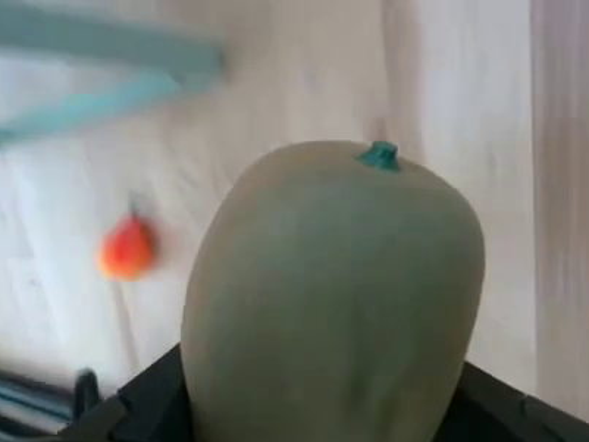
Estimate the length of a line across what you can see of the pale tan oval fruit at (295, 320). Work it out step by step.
Actual size ≈ 4.5 cm
Opposite edges: (187, 292), (463, 365)
Size in pixels = √((463 − 187)² + (365 − 292)²) = 285 px
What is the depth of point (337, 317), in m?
0.068
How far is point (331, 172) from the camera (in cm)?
7.0
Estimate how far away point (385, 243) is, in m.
0.066
